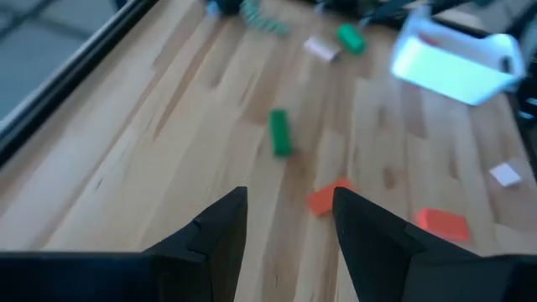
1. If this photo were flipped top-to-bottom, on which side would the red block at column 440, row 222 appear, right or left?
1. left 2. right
2
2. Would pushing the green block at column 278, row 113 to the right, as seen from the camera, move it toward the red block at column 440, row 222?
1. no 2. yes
2
